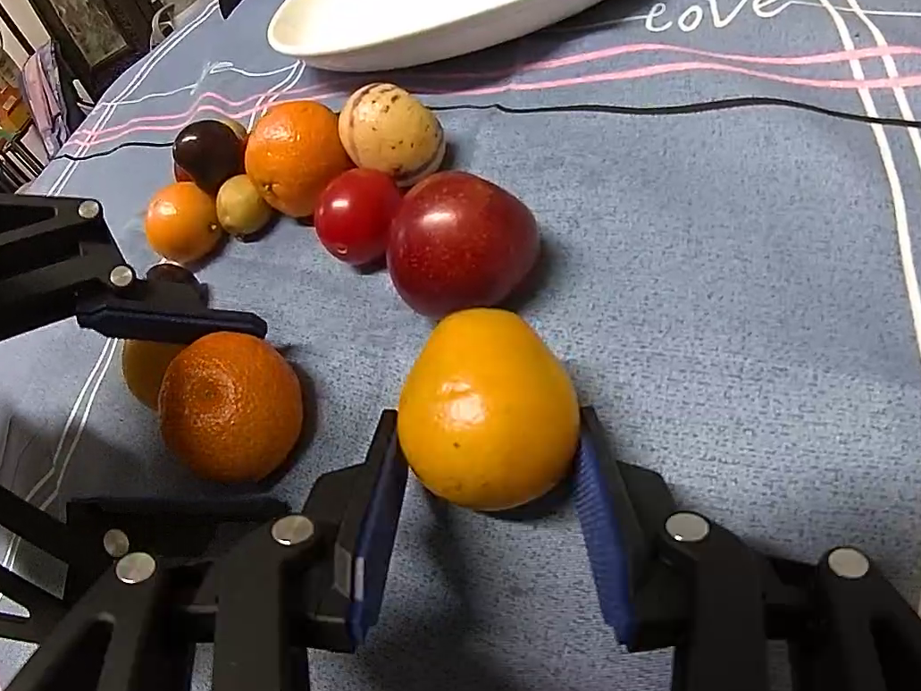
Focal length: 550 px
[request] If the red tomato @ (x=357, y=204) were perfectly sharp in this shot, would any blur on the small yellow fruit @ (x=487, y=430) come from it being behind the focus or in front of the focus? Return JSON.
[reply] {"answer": "in front of the focus"}
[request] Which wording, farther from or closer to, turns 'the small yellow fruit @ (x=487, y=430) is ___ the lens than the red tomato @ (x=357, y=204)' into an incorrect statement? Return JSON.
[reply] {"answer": "farther from"}
